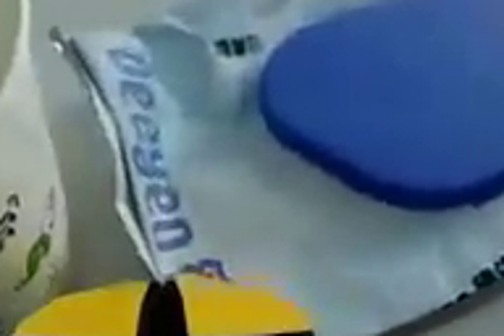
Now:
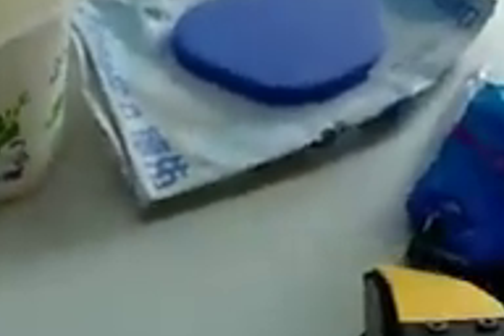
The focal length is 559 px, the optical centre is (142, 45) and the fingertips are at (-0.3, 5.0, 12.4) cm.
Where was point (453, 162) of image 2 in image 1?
out of view
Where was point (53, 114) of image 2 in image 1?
[30, 267]
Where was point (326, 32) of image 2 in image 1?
[489, 81]
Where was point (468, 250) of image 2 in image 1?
out of view
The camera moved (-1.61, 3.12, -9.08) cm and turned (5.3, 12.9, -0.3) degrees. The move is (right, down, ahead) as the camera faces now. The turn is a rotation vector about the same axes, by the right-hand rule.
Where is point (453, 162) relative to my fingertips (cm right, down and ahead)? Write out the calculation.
In image 1: out of view, so can't triangulate
Estimated depth ≈ 18.4 cm
Right of the camera ≈ 11.7 cm
Down from the camera ≈ 4.4 cm
Offset = (right, down, depth) - fingertips = (11.7, 4.4, 18.4) - (-0.3, 5.0, 12.4) = (12.0, -0.6, 6.0) cm
Between the fingers? no
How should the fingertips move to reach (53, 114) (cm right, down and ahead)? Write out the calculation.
In image 1: (30, 267)
Lens distortion: significant, but it mostly cancels in the depth
With the camera's turn undone = (30, 267) rotated by (-5.3, -12.9, 0.3) degrees = (-120, 349)
Disparity in y = 349 - 114 = 235 px
Pixels from centre = 349 - 45 = 304 px
Depth = (focal length · move down - pixels from centre · move ahead) / disparity = (559 · 3.12 - 304 · (-9.08)) / 235 = (1744.08 - (-2760.32)) / 235 = 4504.4 / 235 = 19.2 cm
Right of the camera = (x - centre x) · depth / focal length = (53 - 142) · 19.2 / 559 = -3.1 cm
Down from the camera = (y - centre y) · depth / focal length = (114 - 45) · 19.2 / 559 = 2.4 cm
Offset = (right, down, depth) - fingertips = (-3.1, 2.4, 19.2) - (-0.3, 5.0, 12.4) = (-2.8, -2.6, 6.8) cm
Between the fingers? no
